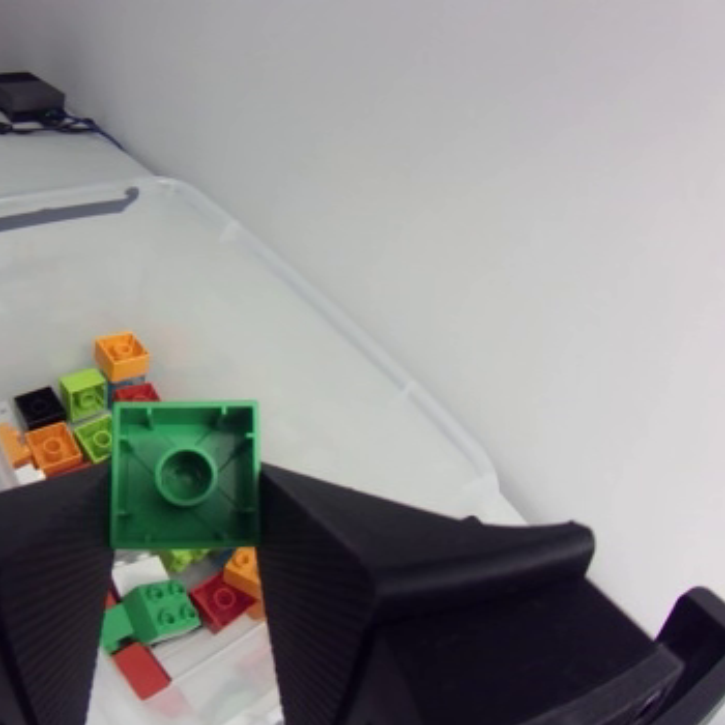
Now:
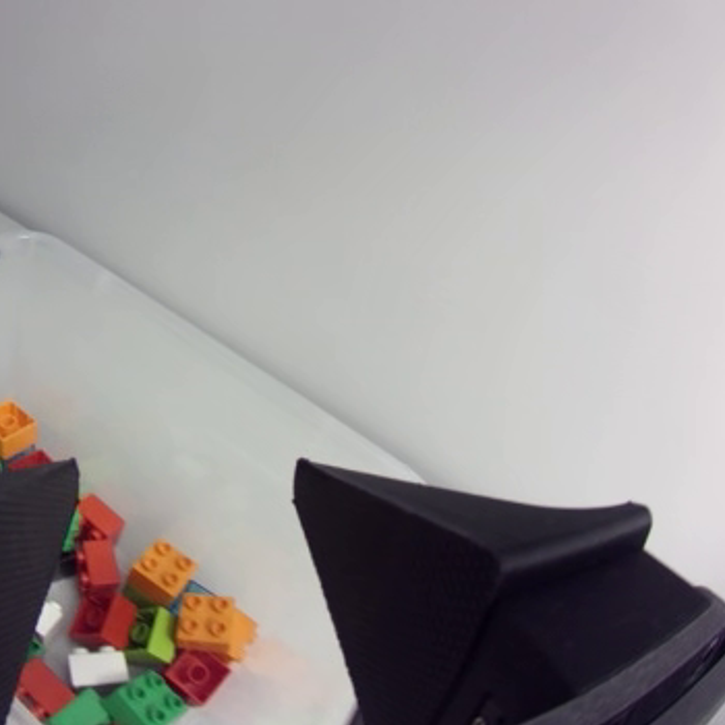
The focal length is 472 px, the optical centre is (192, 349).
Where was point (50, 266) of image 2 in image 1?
[184, 212]
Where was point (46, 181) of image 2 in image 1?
[197, 147]
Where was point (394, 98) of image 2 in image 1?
[527, 104]
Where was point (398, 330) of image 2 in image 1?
[510, 337]
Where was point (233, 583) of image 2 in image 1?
hidden
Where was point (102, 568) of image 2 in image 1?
hidden
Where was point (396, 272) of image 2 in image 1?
[515, 278]
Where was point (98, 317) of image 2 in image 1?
[220, 263]
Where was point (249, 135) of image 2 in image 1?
[390, 125]
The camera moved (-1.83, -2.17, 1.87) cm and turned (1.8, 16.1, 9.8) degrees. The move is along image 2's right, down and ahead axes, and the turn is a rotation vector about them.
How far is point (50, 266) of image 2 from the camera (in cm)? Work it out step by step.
Match in image 1: (184, 212)
Lens distortion: small
Corrected for the turn = (184, 212) rotated by (-1.8, -16.1, -9.8) degrees = (25, 236)
Parallax in y = 236 − 266 = -30 px
Pixels from centre = 236 − 349 = -113 px
Depth = (focal length × move down − pixels from centre × move ahead) ÷ parallax = (472 × (-2.17) − (-113) × 1.87) ÷ (-30) = (-1024.24 − (-211.31)) ÷ (-30) = -812.93 ÷ (-30) = 27.1 cm
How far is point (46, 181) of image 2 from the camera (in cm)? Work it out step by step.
Match in image 1: (197, 147)
Lens distortion: too large to triangulate
Depth ≈ 61.8 cm
